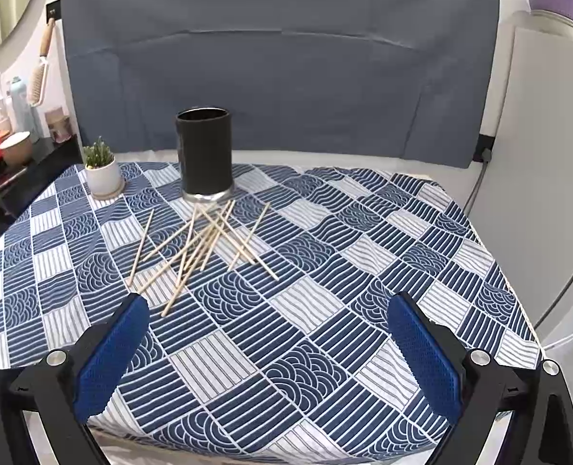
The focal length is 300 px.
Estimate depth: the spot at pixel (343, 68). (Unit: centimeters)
Somewhere near 61.7 centimetres.
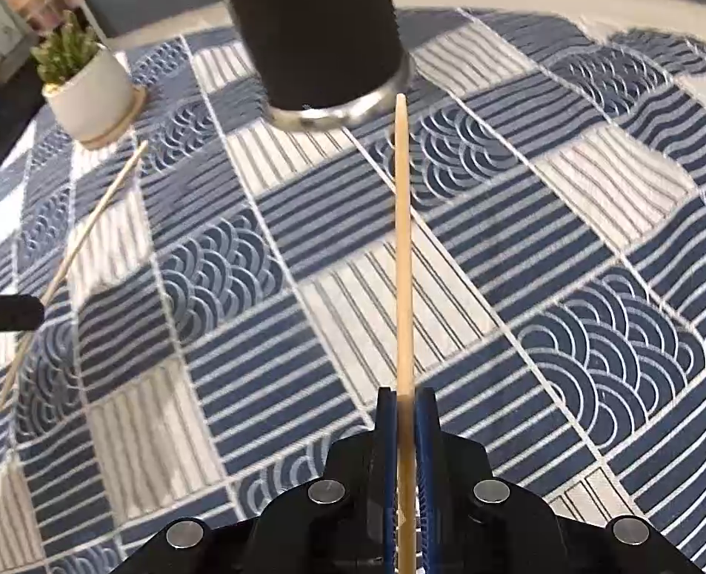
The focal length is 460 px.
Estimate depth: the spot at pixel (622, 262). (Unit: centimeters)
Somewhere near 20.2 centimetres.
